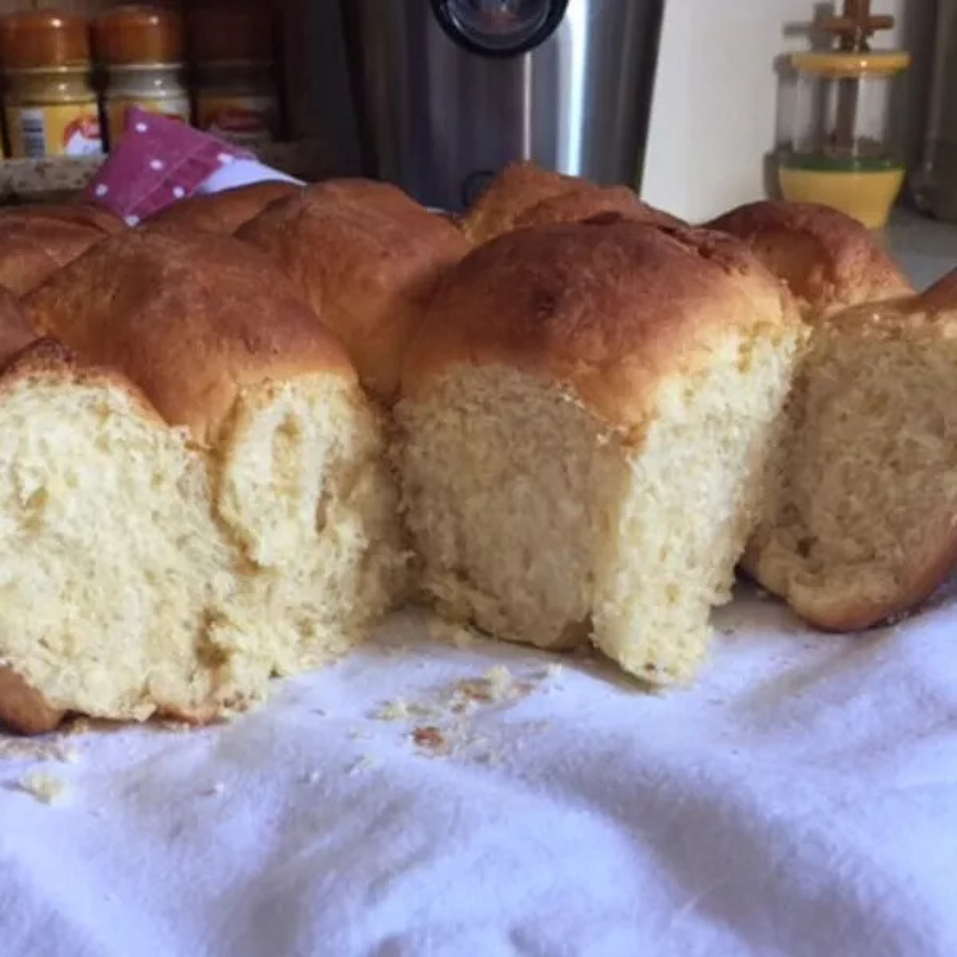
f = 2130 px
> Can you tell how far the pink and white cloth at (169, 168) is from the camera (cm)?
105.8 cm
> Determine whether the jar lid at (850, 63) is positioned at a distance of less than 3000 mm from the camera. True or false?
true
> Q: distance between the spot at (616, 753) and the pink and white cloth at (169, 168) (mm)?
439 mm
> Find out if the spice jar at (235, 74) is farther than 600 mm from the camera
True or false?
true
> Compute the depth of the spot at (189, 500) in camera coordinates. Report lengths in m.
0.815 m
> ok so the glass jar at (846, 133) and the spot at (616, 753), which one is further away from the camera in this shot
the glass jar at (846, 133)
